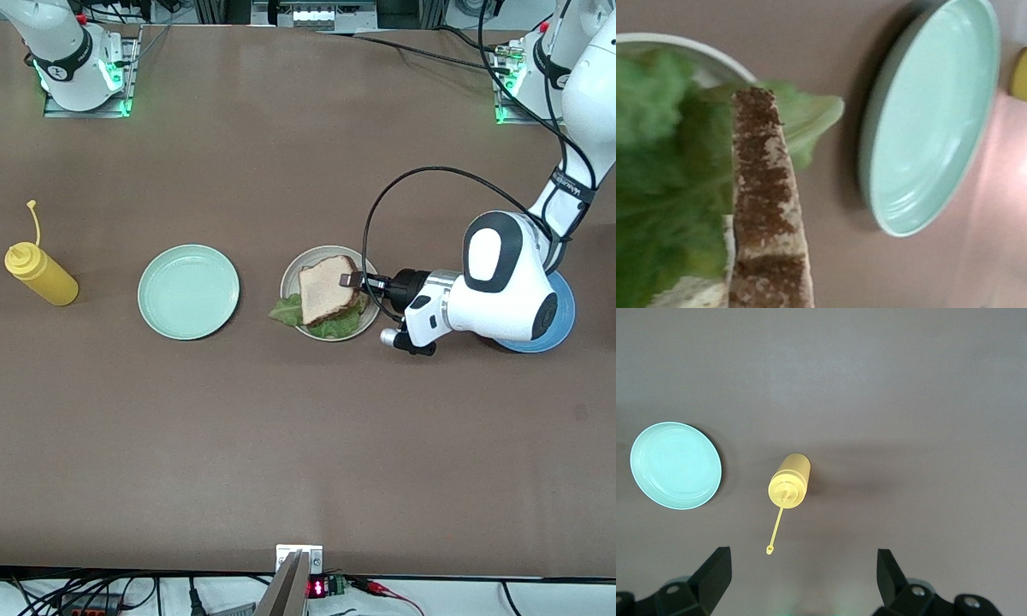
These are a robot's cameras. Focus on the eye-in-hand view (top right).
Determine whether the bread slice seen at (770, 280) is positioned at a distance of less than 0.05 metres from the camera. No
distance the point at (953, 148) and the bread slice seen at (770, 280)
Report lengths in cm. 40.6 centimetres or so.
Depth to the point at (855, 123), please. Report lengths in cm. Roughly 38.2 centimetres.
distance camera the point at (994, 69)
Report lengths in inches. Roughly 19.3 inches.
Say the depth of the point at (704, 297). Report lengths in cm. Depth: 27.9 centimetres.
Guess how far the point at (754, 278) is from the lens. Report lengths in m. It's 0.125 metres away.
